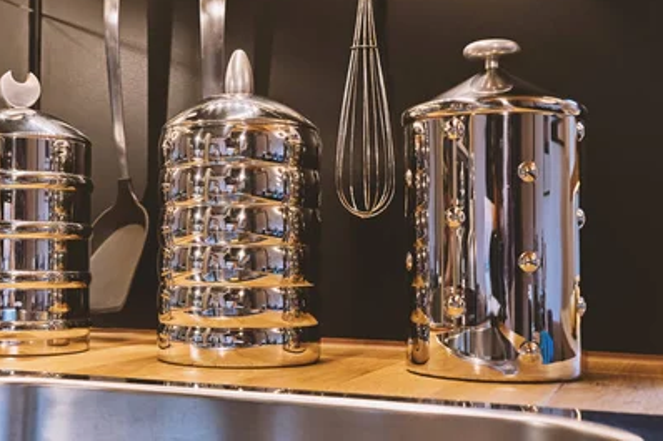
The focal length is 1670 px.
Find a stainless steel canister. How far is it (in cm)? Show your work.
Pixel: (493, 230)
Opposite edges: (490, 40), (497, 380)
Span in the image = √((497 - 490)² + (380 - 40)²) = 340 px
True span ≈ 20.2 cm
Depth = focal length · true span / span in the image = 1670 · 20.2 / 340 = 99.2 cm
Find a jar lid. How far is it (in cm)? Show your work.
Pixel: (492, 89)
Opposite edges: (403, 113), (578, 104)
Span in the image = √((578 - 403)² + (113 - 104)²) = 175 px
True span ≈ 10.5 cm
Depth = focal length · true span / span in the image = 1670 · 10.5 / 175 = 100.2 cm
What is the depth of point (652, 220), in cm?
110.4
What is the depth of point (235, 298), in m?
1.041
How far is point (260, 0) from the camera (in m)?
1.261
